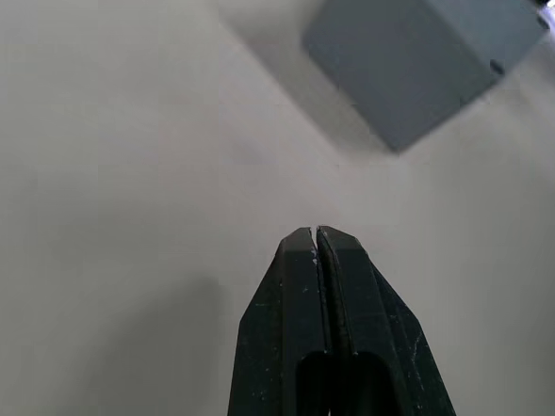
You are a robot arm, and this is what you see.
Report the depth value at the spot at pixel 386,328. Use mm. 61 mm
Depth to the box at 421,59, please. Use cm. 15 cm
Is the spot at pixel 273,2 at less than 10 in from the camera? Yes
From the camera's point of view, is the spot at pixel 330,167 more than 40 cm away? No
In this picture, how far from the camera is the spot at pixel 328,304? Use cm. 7 cm
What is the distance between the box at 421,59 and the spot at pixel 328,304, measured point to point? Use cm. 12 cm
